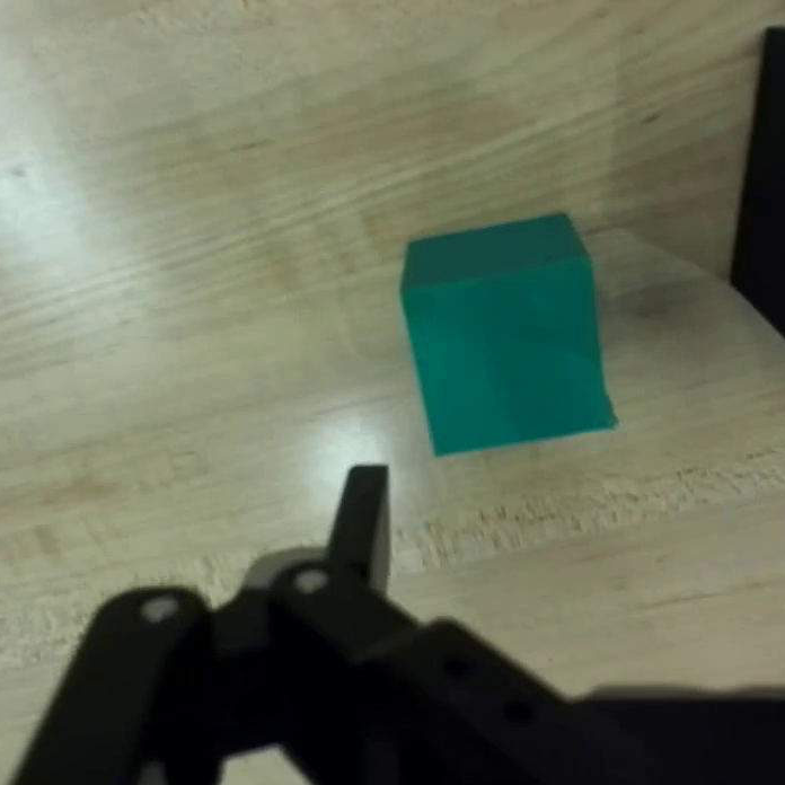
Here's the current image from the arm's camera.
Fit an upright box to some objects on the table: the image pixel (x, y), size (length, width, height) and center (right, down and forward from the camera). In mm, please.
- green cube: [502, 328], [45, 43, 47], [29, -19, 213] mm

